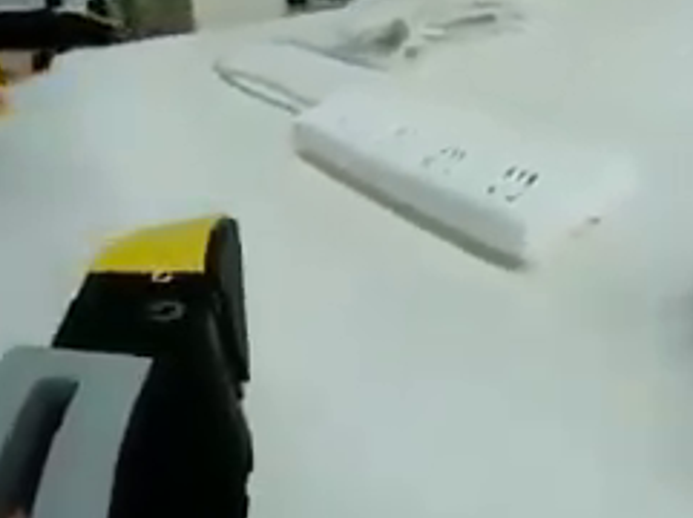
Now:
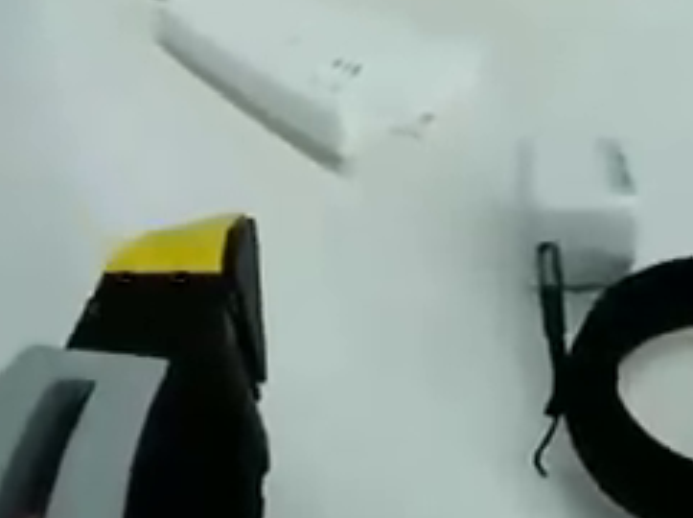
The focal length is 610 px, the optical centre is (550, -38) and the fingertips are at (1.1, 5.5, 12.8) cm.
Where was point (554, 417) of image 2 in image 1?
out of view
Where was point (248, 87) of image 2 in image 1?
[410, 197]
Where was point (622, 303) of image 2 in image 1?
out of view
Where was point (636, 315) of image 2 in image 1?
out of view
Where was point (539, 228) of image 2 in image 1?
out of view
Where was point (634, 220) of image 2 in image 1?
out of view
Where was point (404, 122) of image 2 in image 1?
[572, 225]
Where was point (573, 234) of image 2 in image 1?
out of view
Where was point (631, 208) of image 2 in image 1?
out of view
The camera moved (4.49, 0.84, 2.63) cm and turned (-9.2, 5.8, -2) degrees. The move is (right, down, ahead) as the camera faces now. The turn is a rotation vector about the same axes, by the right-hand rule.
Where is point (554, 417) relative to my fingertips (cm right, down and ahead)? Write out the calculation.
Match in image 1: out of view, so can't triangulate
Estimated depth ≈ 10.9 cm
Right of the camera ≈ 0.1 cm
Down from the camera ≈ 10.2 cm
Offset = (right, down, depth) − fingertips = (0.1, 10.2, 10.9) − (1.1, 5.5, 12.8) = (-1.0, 4.7, -1.9) cm
Would closing now pinch that exact spot? no
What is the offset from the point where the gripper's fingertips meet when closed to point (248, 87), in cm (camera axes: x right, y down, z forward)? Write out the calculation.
Match in image 1: (410, 197)
Lens distortion: too large to triangulate
Estimated depth ≈ 26.9 cm
Right of the camera ≈ -14.8 cm
Down from the camera ≈ 6.1 cm
Offset = (right, down, depth) − fingertips = (-14.8, 6.1, 26.9) − (1.1, 5.5, 12.8) = (-15.9, 0.6, 14.1) cm
Would closing now pinch that exact spot? no
